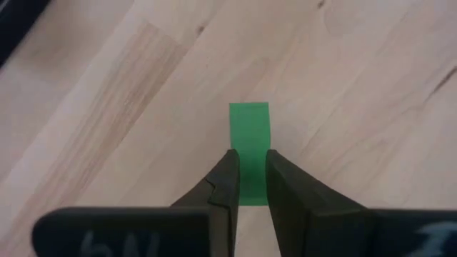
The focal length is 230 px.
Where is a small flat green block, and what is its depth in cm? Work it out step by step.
Position in the image: (249, 125)
Opposite edges: (249, 103), (251, 206)
Span in the image = √((251 - 249)² + (206 - 103)²) = 103 px
True span ≈ 4.9 cm
Distance from the camera = focal length × true span / span in the image = 230 × 4.9 / 103 = 10.9 cm
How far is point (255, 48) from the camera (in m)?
0.143
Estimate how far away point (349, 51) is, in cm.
14.1
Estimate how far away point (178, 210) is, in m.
0.036
